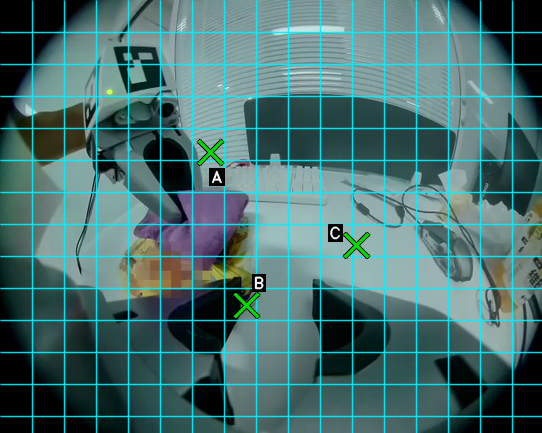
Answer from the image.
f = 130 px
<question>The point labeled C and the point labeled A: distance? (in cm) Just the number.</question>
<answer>66.3</answer>
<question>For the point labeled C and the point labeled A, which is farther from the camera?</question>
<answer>point labeled A</answer>
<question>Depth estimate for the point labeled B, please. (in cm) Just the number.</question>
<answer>9.6</answer>
